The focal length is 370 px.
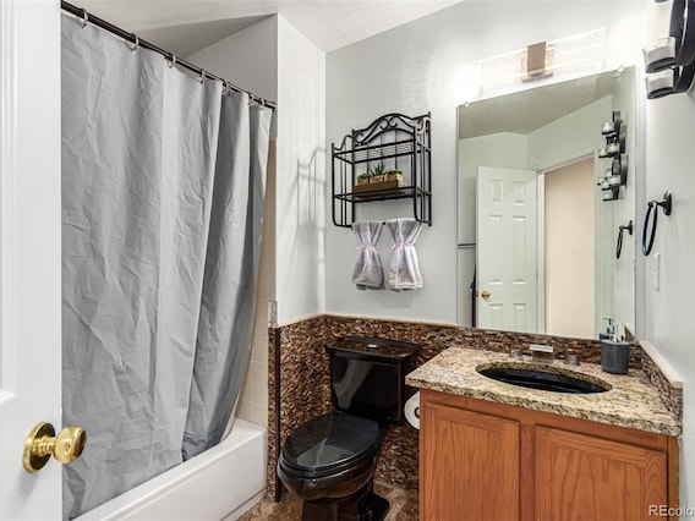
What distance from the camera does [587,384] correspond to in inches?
57.4

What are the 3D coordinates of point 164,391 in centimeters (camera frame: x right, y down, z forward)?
(-75, 54, 149)

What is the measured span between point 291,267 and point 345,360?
0.59 meters

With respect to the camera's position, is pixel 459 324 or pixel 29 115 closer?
pixel 29 115

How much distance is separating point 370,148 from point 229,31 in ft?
3.45

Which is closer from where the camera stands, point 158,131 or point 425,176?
point 158,131

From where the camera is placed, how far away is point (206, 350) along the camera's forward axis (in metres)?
1.71

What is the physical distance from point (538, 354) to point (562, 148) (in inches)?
36.6

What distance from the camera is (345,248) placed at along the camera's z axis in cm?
226

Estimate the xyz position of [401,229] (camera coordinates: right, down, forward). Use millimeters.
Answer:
(289, -166, 1995)

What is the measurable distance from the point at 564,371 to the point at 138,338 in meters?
1.68

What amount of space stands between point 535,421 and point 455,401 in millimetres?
258

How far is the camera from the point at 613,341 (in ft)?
4.93

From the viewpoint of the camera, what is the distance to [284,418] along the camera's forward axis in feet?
6.44

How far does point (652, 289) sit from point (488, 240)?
0.67 m

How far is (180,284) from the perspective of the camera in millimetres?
1548

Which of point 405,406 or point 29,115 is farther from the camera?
point 405,406

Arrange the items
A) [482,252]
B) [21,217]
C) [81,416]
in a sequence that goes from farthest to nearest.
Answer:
[482,252]
[81,416]
[21,217]

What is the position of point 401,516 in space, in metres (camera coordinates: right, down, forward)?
(0.26, 1.24, 1.80)

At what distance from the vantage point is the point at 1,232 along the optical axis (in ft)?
1.59

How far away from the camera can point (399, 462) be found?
6.64 ft

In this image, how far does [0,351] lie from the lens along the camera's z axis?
480 mm

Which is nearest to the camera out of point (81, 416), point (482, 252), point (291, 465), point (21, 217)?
point (21, 217)
